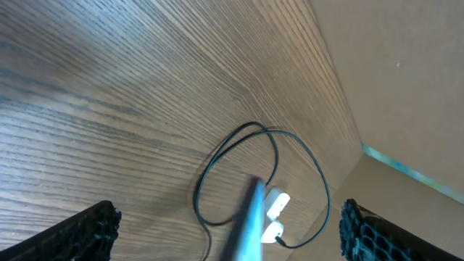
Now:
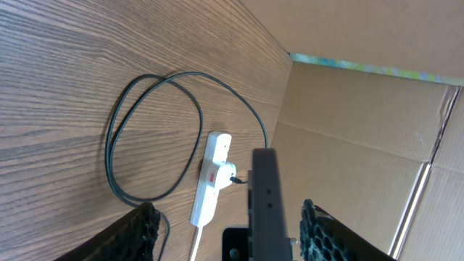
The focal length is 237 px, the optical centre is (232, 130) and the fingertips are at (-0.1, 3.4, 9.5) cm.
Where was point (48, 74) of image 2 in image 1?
[205, 100]
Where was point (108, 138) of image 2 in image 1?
[212, 159]
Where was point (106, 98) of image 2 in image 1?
[225, 129]
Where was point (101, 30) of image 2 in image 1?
[247, 82]
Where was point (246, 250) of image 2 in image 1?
out of view
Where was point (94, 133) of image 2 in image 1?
[205, 152]
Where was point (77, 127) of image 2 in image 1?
[198, 143]
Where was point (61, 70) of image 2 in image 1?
[213, 101]
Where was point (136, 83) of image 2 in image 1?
[248, 126]
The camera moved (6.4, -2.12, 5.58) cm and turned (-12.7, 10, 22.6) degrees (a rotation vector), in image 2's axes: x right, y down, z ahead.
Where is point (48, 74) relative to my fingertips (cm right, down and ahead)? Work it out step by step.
Match in image 1: (205, 100)
Lens distortion: small
Without the rotation = (205, 100) rotated by (12.7, -10, -22.6) degrees = (139, 66)
Disparity in x = 139 − 48 = 91 px
Pixels from centre = 139 − 232 = -93 px
Depth = (focal length × move right − pixels from centre × move ahead) ÷ disparity = (237 × 6.4 − (-93) × 5.58) ÷ 91 = (1516.8 − (-518.94)) ÷ 91 = 2035.74 ÷ 91 = 22.4 cm
Right of the camera ≈ -17.7 cm
Down from the camera ≈ -5.4 cm
From the fingertips = (right, down, depth) − fingertips = (-17.7, -5.4, 22.4) − (-0.1, 3.4, 9.5) = (-17.6, -8.8, 12.9) cm
Between the fingers? no
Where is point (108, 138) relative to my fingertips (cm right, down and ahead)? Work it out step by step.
Match in image 1: (212, 159)
Lens distortion: small
Without the rotation = (212, 159) rotated by (12.7, -10, -22.6) degrees = (173, 121)
Disparity in x = 173 − 108 = 65 px
Pixels from centre = 173 − 232 = -59 px
Depth = (focal length × move right − pixels from centre × move ahead) ÷ disparity = (237 × 6.4 − (-59) × 5.58) ÷ 65 = (1516.8 − (-329.22)) ÷ 65 = 1846.02 ÷ 65 = 28.4 cm
Right of the camera ≈ -15.0 cm
Down from the camera ≈ 1.0 cm
From the fingertips = (right, down, depth) − fingertips = (-15.0, 1.0, 28.4) − (-0.1, 3.4, 9.5) = (-14.9, -2.4, 18.9) cm
Between the fingers? no
